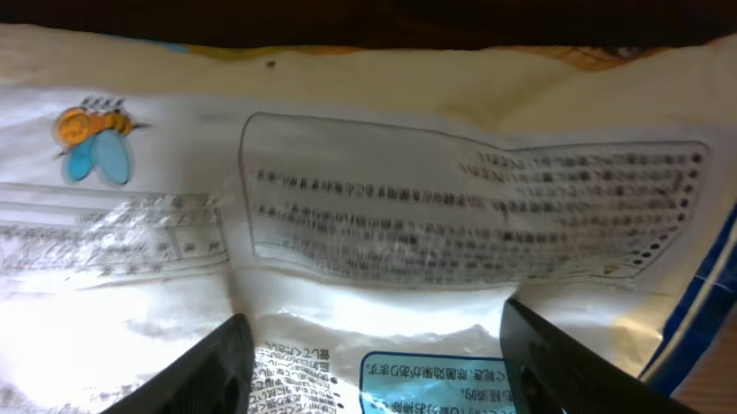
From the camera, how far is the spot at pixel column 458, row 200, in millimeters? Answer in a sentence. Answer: The spot at pixel column 458, row 200 has a depth from the camera of 89 mm.
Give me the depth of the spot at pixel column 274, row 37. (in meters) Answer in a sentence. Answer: The distance between the lens and the spot at pixel column 274, row 37 is 0.098 m.
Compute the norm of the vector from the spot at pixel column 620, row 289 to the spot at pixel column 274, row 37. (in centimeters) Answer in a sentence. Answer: Between the spot at pixel column 620, row 289 and the spot at pixel column 274, row 37, the distance is 11.6 cm.
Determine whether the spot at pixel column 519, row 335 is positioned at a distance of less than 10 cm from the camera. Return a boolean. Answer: True
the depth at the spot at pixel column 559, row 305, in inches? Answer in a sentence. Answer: The spot at pixel column 559, row 305 appears at a camera distance of 4.0 in.
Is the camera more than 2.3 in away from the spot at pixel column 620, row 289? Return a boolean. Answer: True
